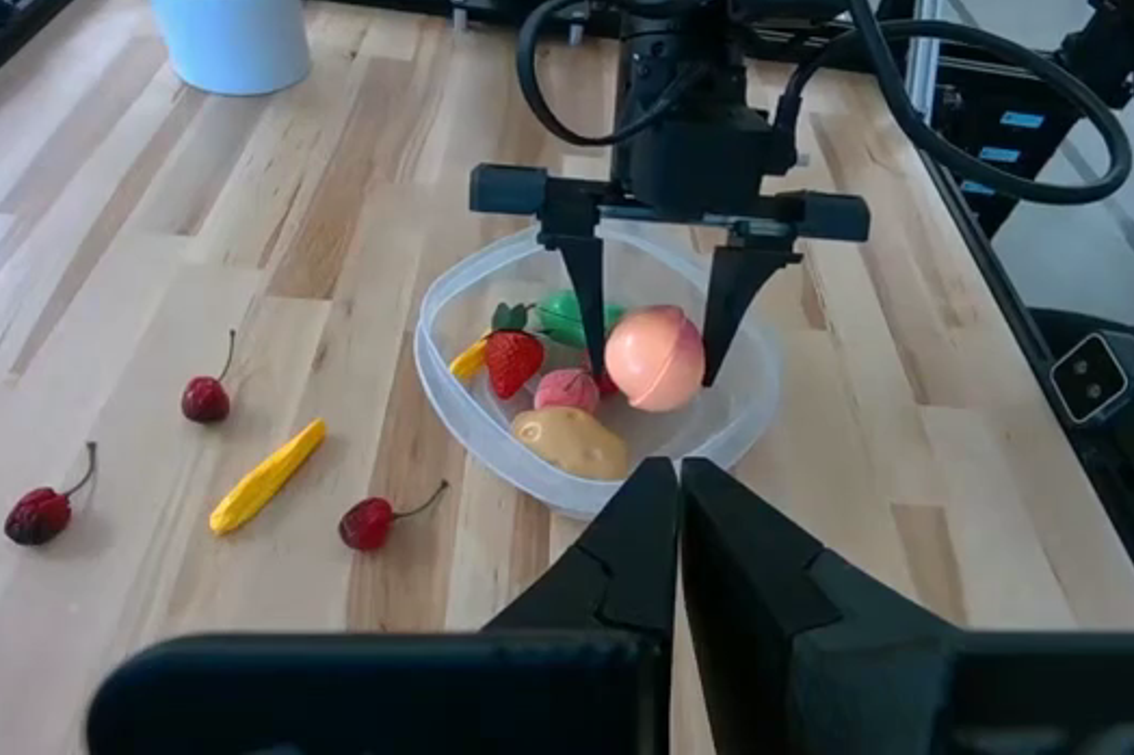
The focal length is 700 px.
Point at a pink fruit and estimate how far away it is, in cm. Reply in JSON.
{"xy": [568, 392], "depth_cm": 35.2}
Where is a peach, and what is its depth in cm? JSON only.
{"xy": [654, 355], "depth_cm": 32.8}
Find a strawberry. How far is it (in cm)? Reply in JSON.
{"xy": [511, 364], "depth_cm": 36.4}
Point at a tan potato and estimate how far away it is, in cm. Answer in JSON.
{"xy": [572, 435], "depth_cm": 33.0}
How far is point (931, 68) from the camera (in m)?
0.65
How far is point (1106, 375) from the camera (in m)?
0.41
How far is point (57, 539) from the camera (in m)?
0.30
